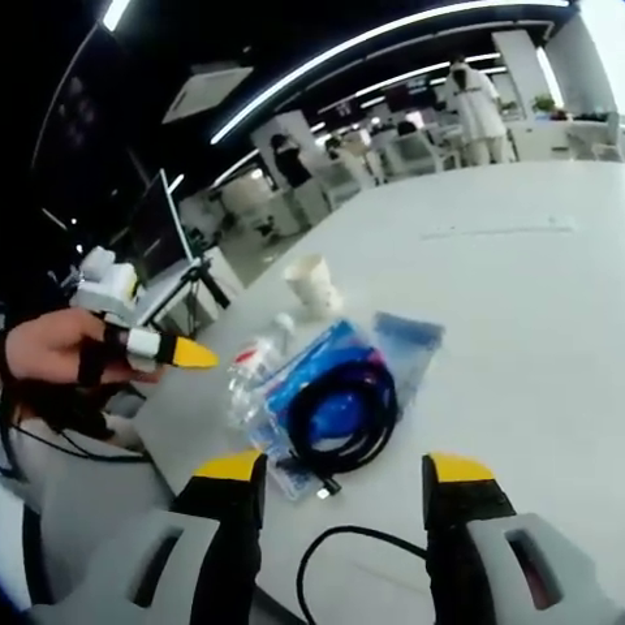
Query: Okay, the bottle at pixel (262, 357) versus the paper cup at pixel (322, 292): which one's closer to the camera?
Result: The bottle
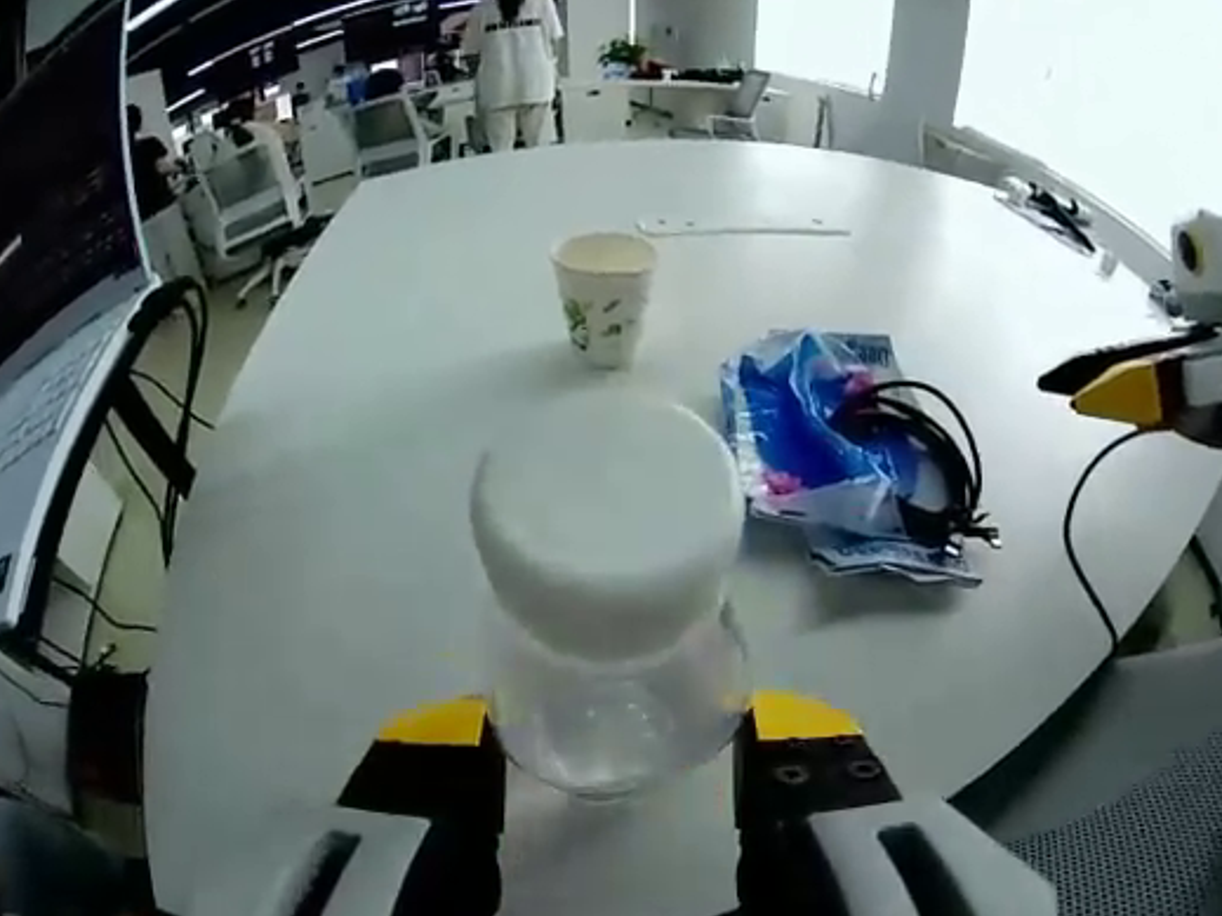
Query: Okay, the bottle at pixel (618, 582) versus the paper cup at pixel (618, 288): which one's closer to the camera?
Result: The bottle
